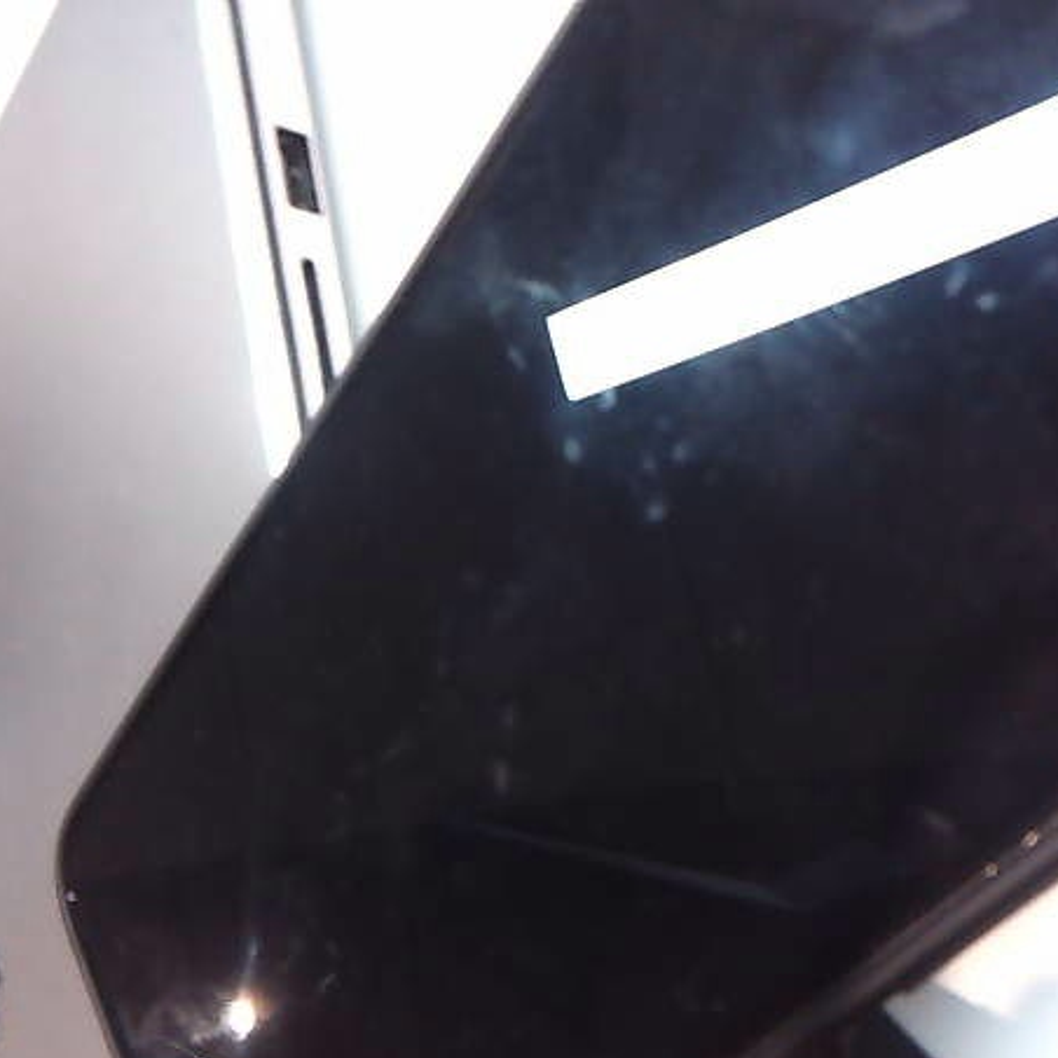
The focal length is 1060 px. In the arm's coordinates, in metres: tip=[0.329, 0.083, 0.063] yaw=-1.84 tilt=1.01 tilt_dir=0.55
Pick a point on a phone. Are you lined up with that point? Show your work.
Phone: at (598, 731)
Spot straight below the gripper: (471, 952)
Gap right in the image ≈ 0.015 m
Gap up in the image ≈ 0.022 m
Image right, in the arm's axes = (cos(yaw), sin(yaw)) = (cos(-1.84), sin(-1.84)) = (-0.266, -0.964)
Image up, in the arm's axes = (-sin(yaw), cos(yaw)) = (0.964, -0.266)
Move = gap right · image right + gap up · image up = 0.015 · (-0.266, -0.964) + 0.022 · (0.964, -0.266) = (0.017, -0.020) m
Goal = tip + move = (0.329, 0.083) + (0.017, -0.020) = (0.346, 0.063) m
Distance to move = √(0.017² + (-0.020)²) = 0.026 m
Lined up (within 0.02 m)? 0.026 ≥ 0.02, so no
